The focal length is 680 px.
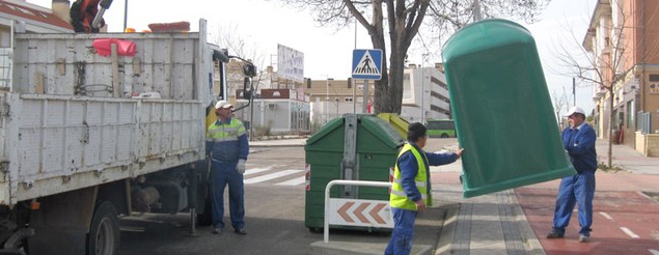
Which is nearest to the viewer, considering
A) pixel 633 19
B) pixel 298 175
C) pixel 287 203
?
pixel 287 203

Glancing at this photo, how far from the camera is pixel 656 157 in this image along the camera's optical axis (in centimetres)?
2772

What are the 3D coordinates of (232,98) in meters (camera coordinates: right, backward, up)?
(-4.96, -35.03, 1.47)

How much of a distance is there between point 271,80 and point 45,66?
66.7m

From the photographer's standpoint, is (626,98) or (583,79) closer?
(583,79)

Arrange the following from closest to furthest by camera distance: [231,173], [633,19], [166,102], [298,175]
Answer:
[166,102] → [231,173] → [298,175] → [633,19]

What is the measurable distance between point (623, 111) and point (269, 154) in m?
24.0

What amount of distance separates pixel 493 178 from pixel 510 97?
0.80 metres

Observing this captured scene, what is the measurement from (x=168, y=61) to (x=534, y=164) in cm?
476

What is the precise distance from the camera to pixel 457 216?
10391 millimetres

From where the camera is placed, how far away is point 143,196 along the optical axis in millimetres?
7466

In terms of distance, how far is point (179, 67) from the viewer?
8.83 metres

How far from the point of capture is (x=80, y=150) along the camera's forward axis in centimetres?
563

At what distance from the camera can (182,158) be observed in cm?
824

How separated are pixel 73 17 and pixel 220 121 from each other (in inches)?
134

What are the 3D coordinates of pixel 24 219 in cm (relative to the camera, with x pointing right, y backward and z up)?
(-256, -570, -77)

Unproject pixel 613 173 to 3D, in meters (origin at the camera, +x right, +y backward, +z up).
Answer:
(7.67, -18.69, -1.24)

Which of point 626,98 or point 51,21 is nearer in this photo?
point 626,98

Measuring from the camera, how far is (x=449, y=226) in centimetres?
979

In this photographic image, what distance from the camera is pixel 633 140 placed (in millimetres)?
35098

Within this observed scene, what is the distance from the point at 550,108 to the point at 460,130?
92 cm

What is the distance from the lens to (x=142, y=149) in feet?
22.7

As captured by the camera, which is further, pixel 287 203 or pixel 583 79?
pixel 583 79
